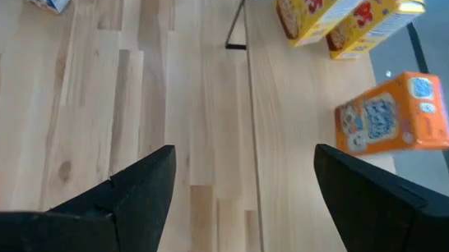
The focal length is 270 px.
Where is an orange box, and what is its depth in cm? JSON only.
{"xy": [394, 118], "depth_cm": 26.6}
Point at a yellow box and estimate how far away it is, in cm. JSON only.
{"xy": [394, 5], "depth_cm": 28.9}
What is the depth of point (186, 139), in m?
0.470
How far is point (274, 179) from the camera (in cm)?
32.7
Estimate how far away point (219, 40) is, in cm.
54.5
